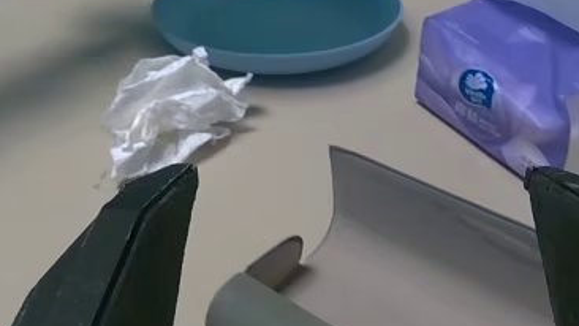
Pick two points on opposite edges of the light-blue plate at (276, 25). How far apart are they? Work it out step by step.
Real size ~ 17.5 cm
Edges: (166, 38), (400, 12)
Apparent size = sqrt((400 - 166)**2 + (38 - 12)**2) = 235 px
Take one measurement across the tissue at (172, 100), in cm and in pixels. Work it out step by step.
Real size ~ 5.9 cm
Edges: (159, 57), (190, 156)
Apparent size = sqrt((190 - 159)**2 + (156 - 57)**2) = 104 px
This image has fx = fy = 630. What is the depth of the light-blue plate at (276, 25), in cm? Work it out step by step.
Distance = focal length * real size / apparent size = 630 * 17.5 / 235 = 46.9 cm
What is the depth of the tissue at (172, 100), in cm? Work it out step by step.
Distance = focal length * real size / apparent size = 630 * 5.9 / 104 = 35.7 cm
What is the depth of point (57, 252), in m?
0.282
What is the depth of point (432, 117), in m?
0.385
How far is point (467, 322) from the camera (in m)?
0.249
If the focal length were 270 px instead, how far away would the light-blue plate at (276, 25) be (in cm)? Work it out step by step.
Distance = focal length * real size / apparent size = 270 * 17.5 / 235 = 20.1 cm
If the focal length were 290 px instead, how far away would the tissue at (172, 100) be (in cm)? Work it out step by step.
Distance = focal length * real size / apparent size = 290 * 5.9 / 104 = 16.5 cm
